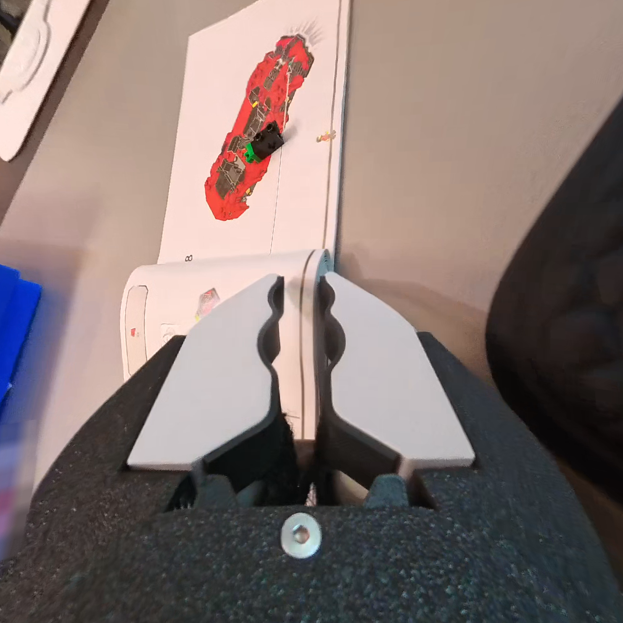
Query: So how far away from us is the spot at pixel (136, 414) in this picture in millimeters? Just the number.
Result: 72
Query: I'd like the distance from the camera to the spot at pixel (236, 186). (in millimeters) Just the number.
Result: 198
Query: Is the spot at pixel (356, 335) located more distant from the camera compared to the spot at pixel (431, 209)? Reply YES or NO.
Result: NO
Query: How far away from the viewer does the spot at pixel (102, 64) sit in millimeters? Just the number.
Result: 301
